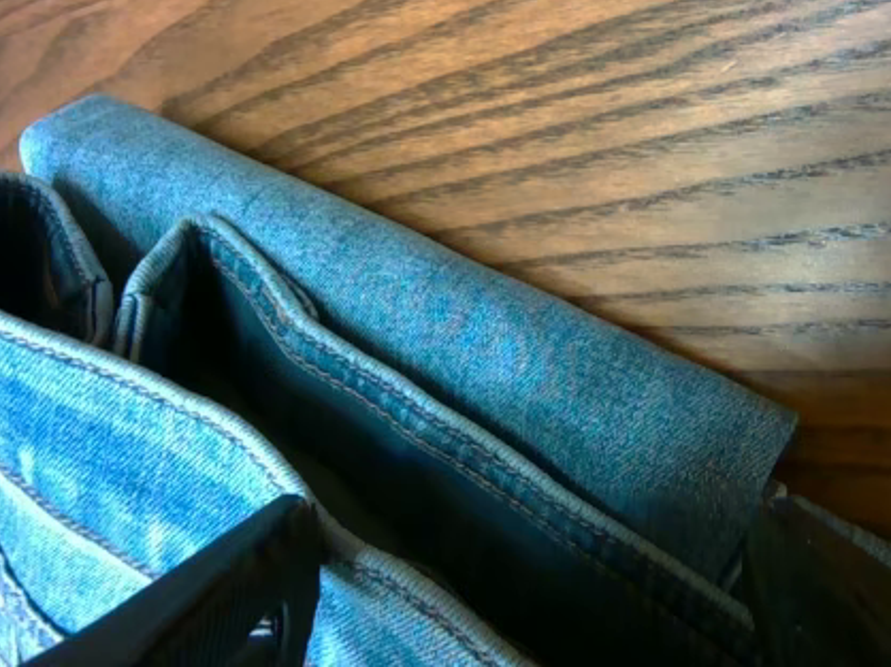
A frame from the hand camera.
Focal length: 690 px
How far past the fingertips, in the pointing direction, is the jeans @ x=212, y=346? The jeans @ x=212, y=346: 0.056 meters.
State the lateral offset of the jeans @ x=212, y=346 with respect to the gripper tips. Just about 0.068 meters to the left.
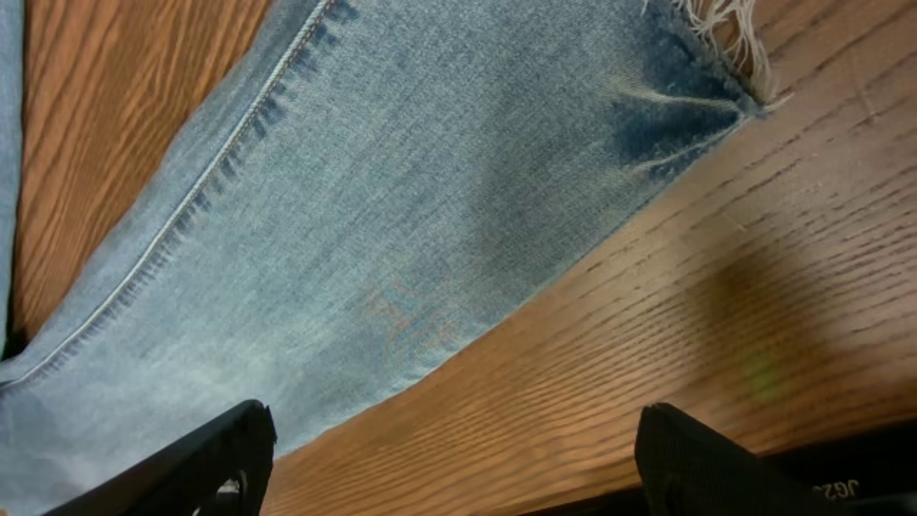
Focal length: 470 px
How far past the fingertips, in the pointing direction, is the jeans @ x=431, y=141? The jeans @ x=431, y=141: 0.098 meters.
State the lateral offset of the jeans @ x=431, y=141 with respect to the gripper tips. Just about 0.009 meters to the left.
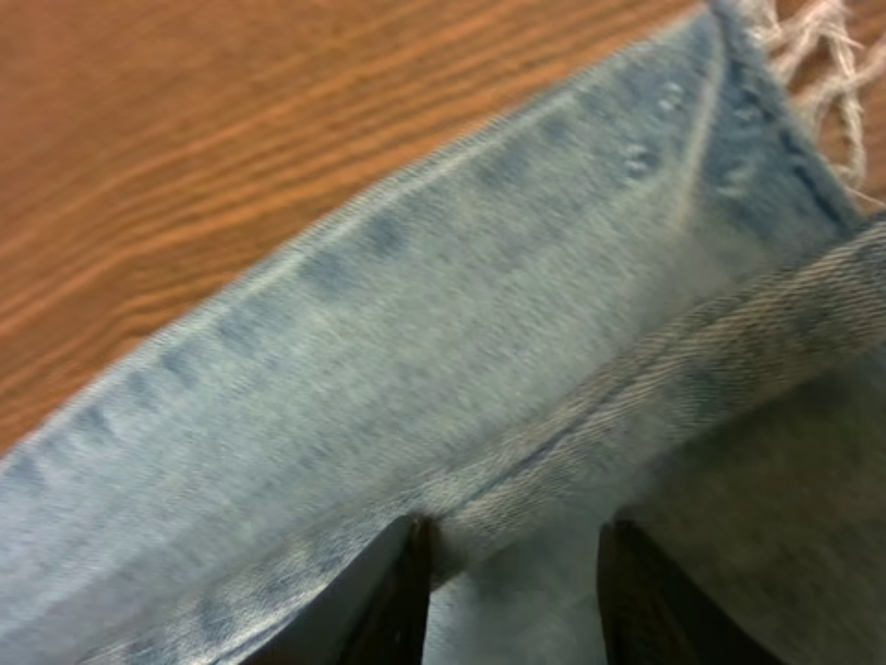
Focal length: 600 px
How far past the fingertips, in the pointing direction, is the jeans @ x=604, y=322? The jeans @ x=604, y=322: 0.034 meters.
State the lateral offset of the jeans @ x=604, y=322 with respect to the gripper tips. Just about 0.018 meters to the right.
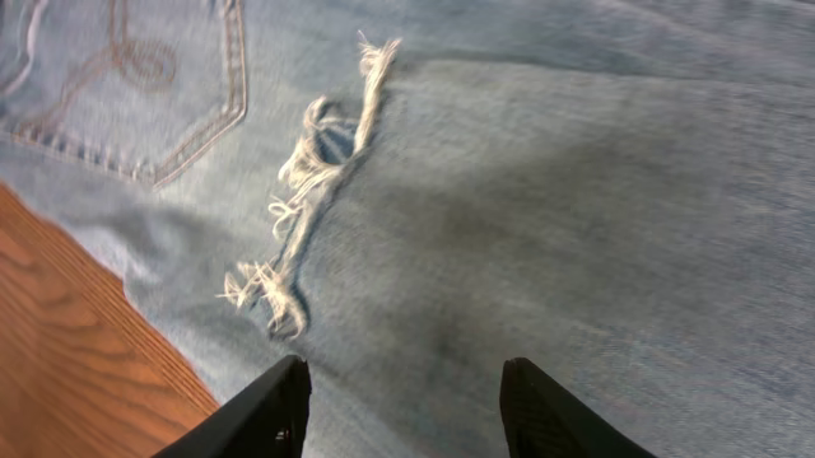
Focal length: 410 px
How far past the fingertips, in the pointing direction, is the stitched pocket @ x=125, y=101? The stitched pocket @ x=125, y=101: 0.172 meters.
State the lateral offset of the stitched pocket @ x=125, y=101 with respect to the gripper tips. Just about 0.162 meters to the left.
